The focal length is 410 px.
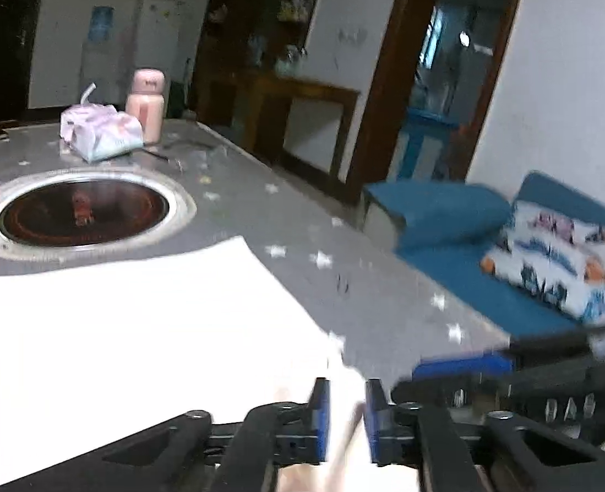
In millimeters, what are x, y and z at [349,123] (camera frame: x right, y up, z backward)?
(298, 826, -2651)

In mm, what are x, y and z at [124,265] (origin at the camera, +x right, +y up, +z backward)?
(-167, -15, -359)

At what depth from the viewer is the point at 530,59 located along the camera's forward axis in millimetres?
1611

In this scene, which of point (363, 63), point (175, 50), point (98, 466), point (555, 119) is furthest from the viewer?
point (175, 50)

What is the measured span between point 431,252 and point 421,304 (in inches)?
39.07

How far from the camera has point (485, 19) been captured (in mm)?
3262

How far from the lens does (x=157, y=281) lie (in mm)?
346

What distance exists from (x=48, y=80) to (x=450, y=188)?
4.42 metres

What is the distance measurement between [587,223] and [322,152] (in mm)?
1962

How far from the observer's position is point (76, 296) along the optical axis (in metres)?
0.30

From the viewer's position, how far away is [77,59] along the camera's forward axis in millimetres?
3780

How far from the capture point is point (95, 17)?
366.1cm

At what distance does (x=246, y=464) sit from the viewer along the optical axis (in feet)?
0.24

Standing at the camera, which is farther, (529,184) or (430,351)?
(529,184)

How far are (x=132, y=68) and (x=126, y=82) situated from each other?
200 mm

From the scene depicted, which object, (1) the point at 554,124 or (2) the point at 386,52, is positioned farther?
(2) the point at 386,52

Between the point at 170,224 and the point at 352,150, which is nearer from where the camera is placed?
the point at 170,224

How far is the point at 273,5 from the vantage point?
11.061 feet

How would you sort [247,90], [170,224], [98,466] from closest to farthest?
[98,466]
[170,224]
[247,90]

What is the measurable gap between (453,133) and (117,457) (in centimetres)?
376.6

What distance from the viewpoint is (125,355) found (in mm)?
258

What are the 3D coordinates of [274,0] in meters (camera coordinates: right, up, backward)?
(-0.321, 2.311, -3.359)

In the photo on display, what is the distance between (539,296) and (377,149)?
1.69 meters
